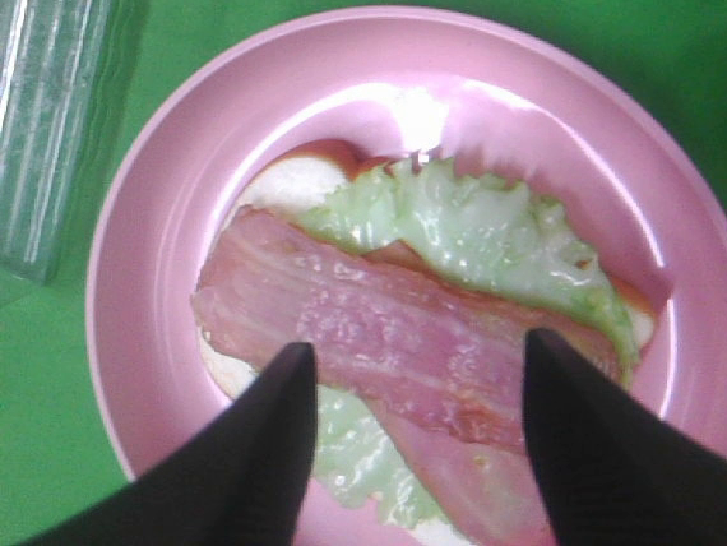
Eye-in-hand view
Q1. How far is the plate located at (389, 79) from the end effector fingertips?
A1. about 11.2 centimeters

